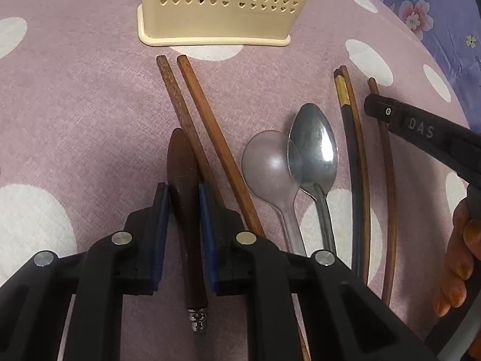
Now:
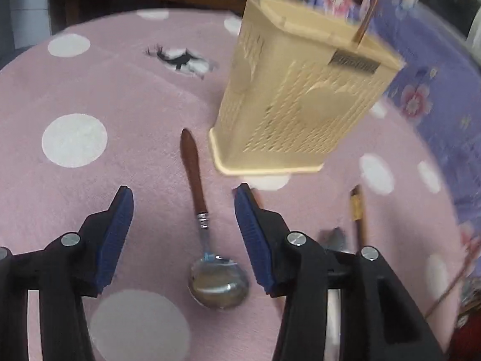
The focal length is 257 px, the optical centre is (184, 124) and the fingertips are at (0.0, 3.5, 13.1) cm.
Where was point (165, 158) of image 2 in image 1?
[82, 37]
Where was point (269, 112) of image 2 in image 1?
out of view
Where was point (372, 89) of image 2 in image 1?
out of view
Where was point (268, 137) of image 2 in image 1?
out of view
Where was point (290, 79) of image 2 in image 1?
out of view
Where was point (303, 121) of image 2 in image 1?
out of view
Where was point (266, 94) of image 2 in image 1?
out of view
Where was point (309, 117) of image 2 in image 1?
out of view
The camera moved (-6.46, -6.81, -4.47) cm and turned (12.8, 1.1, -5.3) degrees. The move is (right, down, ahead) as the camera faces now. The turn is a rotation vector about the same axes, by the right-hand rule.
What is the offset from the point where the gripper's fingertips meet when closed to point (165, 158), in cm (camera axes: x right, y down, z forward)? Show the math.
Match in image 1: (82, 37)
Lens distortion: too large to triangulate
Estimated depth ≈ 24.4 cm
Right of the camera = (x - centre x) × depth / focal length = (165 - 184) × 24.4 / 257 = -1.8 cm
Down from the camera = (y - centre y) × depth / focal length = (158 - 124) × 24.4 / 257 = 3.2 cm
Offset = (right, down, depth) - fingertips = (-1.8, 3.2, 24.4) - (0.0, 3.5, 13.1) = (-1.8, -0.3, 11.3) cm
Is that point where the fingertips would close? no
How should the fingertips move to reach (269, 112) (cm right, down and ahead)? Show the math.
Match in image 1: out of view, so can't triangulate
Estimated depth ≈ 18.6 cm
Right of the camera ≈ 6.4 cm
Down from the camera ≈ -0.9 cm
Offset = (right, down, depth) - fingertips = (6.4, -0.9, 18.6) - (0.0, 3.5, 13.1) = (6.4, -4.4, 5.5) cm
Is that point where the fingertips would close? no
